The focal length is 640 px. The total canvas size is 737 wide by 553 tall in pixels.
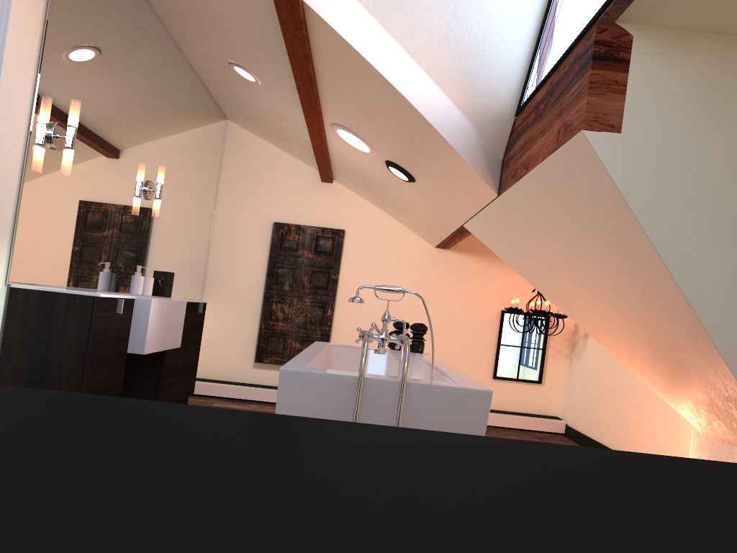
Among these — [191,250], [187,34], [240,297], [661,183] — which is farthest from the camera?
[240,297]

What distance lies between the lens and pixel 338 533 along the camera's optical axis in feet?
1.17

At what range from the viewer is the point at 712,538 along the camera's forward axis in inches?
16.7

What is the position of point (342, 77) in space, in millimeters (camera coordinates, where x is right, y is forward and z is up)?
(-128, 3096, 1090)

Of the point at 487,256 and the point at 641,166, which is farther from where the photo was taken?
the point at 487,256

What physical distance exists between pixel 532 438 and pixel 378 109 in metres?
3.24

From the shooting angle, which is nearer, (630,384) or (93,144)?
(93,144)

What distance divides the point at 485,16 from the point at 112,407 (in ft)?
8.67

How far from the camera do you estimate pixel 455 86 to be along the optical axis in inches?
117

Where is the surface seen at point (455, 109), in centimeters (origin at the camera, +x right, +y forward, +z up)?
(42, 305, 92)

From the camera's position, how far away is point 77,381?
101 inches

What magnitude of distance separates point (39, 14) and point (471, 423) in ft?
7.77

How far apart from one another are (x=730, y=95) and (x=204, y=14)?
257 centimetres

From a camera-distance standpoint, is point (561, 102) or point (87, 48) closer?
point (561, 102)

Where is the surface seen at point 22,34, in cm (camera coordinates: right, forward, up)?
(-135, 248, 104)

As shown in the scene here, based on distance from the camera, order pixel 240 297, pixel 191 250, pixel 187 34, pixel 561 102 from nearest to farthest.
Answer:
pixel 561 102 → pixel 187 34 → pixel 191 250 → pixel 240 297

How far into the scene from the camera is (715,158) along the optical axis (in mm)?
2060

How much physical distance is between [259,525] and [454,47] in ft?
9.31

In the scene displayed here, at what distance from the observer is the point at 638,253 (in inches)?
85.2

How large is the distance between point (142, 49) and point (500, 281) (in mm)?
3563

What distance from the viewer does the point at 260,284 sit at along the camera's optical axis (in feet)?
19.0

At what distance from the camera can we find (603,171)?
2075mm

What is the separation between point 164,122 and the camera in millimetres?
4173
